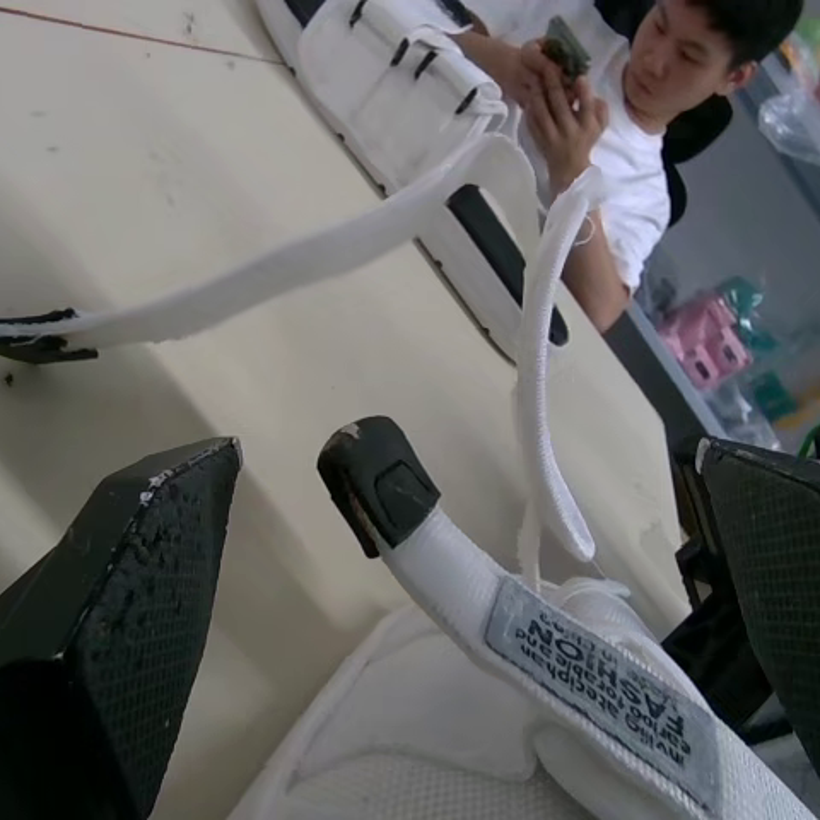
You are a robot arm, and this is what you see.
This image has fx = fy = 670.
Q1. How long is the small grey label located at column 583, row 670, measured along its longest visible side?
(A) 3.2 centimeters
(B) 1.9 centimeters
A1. A

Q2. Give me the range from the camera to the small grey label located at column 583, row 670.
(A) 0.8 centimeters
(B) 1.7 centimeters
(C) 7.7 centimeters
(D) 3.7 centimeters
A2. C

